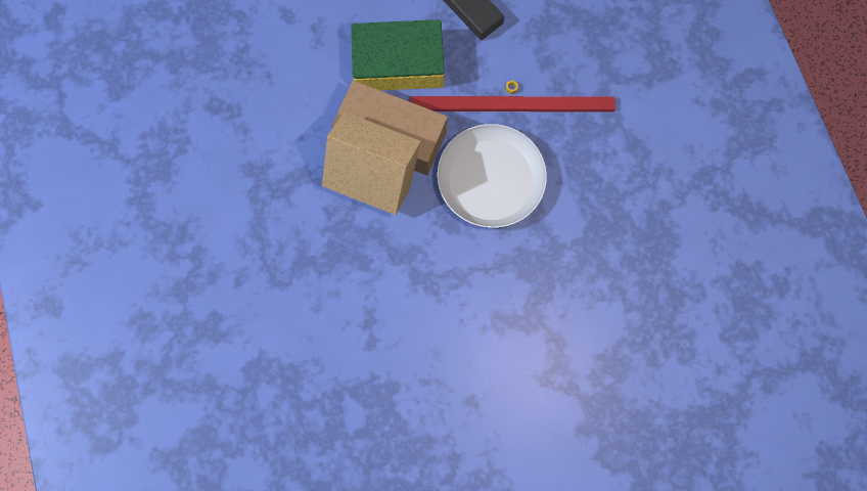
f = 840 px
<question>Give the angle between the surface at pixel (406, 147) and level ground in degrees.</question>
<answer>27 deg</answer>
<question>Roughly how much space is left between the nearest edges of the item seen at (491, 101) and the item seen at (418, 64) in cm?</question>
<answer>1.1 centimeters</answer>
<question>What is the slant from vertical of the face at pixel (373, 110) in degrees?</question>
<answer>90 deg</answer>
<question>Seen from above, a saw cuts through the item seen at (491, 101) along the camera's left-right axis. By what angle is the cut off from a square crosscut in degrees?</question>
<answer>89 deg</answer>
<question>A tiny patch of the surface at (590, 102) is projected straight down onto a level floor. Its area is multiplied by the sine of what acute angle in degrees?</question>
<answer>90 deg</answer>
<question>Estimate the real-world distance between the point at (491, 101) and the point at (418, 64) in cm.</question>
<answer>9.1 centimeters</answer>
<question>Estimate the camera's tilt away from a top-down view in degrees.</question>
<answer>15 deg</answer>
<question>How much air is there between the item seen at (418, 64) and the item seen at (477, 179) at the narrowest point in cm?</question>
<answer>6.3 centimeters</answer>
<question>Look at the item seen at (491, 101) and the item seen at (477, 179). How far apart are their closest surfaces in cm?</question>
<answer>2.4 centimeters</answer>
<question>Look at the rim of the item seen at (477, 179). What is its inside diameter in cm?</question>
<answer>11.5 centimeters</answer>
